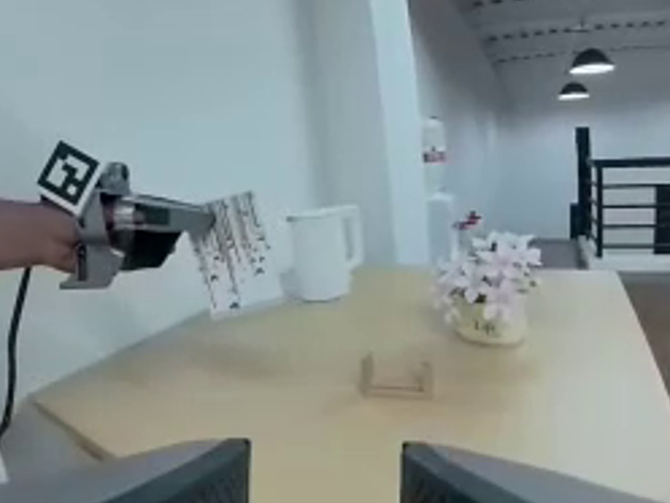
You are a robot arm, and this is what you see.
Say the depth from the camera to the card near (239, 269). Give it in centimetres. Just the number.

46

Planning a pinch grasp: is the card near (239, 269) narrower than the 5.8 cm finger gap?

nope

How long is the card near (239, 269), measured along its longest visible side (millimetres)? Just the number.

123

